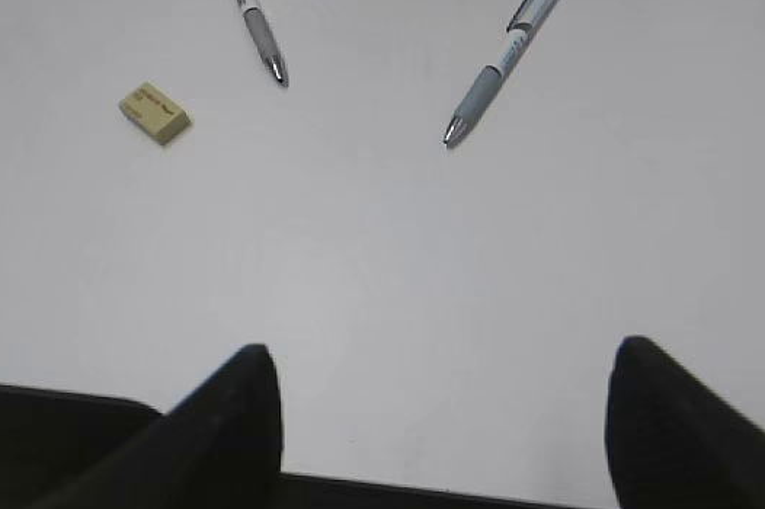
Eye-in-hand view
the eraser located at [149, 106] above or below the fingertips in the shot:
above
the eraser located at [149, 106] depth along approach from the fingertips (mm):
290
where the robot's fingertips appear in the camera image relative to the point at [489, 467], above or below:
above
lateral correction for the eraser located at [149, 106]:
left
